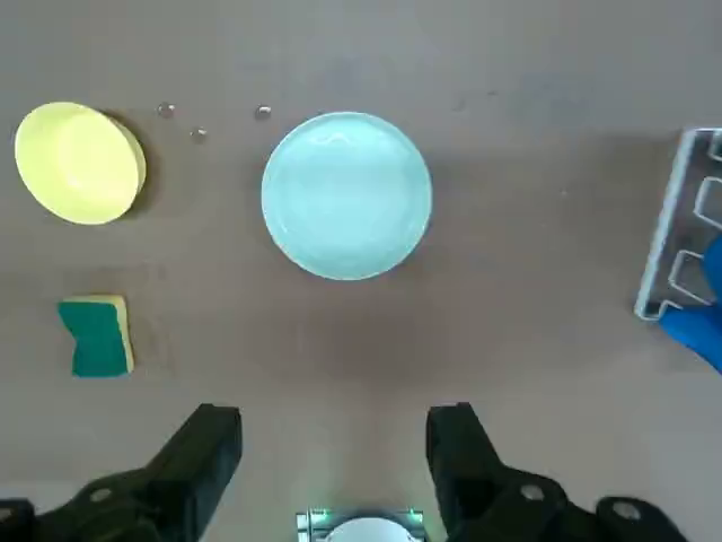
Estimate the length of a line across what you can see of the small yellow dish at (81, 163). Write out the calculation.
Real size: about 11.4 cm
Edges: (51, 212), (103, 114)
Size in the image = sqrt((103 - 51)^2 + (212 - 114)^2) = 111 px
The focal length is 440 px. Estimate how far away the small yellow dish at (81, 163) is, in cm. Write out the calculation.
Distance from the camera = focal length * real size / size in the image = 440 * 11.4 / 111 = 45.2 cm
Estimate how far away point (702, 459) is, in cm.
63.6
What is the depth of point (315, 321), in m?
0.546
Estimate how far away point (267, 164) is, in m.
0.452
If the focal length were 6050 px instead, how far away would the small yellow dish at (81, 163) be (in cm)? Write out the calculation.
Distance from the camera = focal length * real size / size in the image = 6050 * 11.4 / 111 = 621.4 cm
